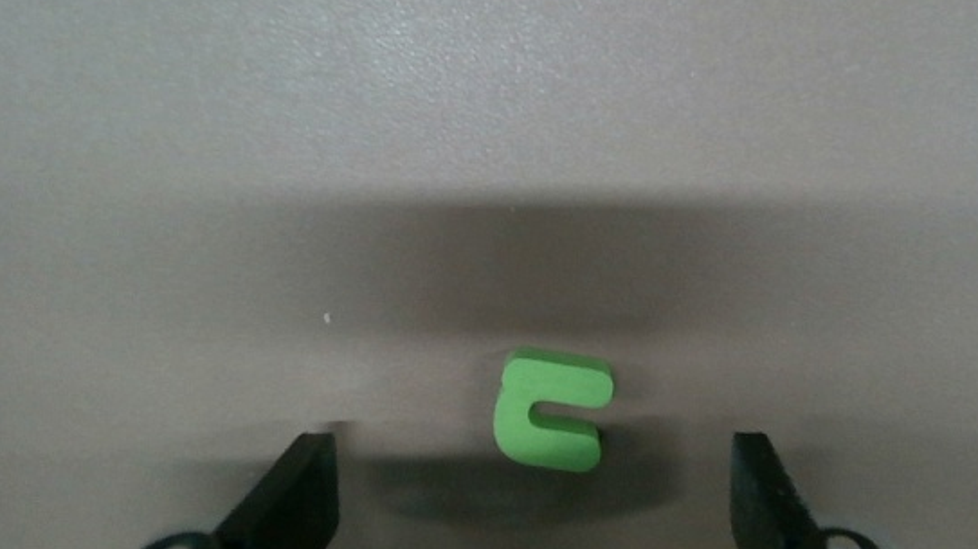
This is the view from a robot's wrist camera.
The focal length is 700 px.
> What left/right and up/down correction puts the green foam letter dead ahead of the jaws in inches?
0.1 in left, 0.6 in up
